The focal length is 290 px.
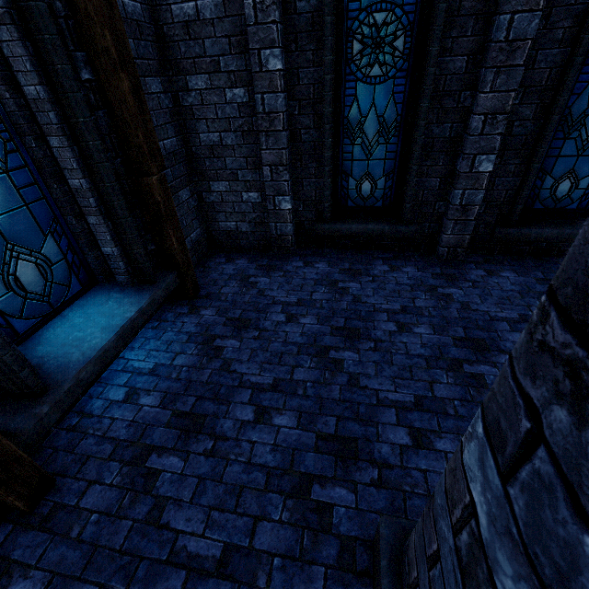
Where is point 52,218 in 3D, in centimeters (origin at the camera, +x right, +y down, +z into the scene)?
(-264, -83, 322)

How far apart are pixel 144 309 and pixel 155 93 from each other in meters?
3.01

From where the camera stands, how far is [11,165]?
2.80 metres

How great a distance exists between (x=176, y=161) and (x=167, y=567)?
4881 millimetres

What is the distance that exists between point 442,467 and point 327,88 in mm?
4738

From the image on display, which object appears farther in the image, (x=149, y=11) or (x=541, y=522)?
(x=149, y=11)

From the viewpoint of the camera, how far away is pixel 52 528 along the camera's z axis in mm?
2299

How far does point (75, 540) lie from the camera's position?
2.23 m

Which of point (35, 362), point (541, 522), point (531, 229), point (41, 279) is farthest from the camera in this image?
point (531, 229)

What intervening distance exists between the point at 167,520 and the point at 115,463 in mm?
775

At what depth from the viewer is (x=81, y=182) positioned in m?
3.06

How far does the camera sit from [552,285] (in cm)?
58

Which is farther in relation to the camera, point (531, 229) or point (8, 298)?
point (531, 229)

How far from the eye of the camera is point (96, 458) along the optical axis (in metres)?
2.72

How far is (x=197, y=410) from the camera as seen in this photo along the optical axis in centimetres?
306

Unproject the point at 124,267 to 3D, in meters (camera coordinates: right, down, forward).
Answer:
(-2.12, -0.34, 3.67)

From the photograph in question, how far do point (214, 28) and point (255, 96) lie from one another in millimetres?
905

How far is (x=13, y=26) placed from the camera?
235cm

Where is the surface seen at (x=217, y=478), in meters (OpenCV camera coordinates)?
(-0.66, 1.57, 2.52)

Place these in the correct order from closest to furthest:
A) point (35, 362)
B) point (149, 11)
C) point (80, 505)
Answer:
point (80, 505) < point (35, 362) < point (149, 11)

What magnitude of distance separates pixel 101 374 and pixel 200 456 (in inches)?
68.4

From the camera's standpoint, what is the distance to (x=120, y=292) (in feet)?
12.3

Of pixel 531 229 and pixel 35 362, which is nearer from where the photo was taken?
pixel 35 362
